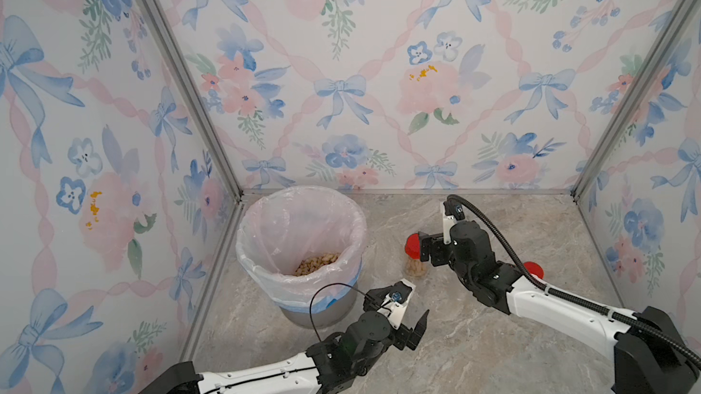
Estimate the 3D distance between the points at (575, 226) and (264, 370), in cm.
102.6
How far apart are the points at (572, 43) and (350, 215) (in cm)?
70.0
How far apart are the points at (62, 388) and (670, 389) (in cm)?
91.4
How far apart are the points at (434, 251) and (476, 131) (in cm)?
50.3
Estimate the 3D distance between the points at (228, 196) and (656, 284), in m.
1.308
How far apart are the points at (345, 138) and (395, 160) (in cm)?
18.1
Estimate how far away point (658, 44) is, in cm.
86.6
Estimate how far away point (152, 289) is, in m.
0.835
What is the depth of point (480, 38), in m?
0.882
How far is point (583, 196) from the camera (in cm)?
124.6
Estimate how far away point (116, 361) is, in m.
0.721
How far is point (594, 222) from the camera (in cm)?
119.8
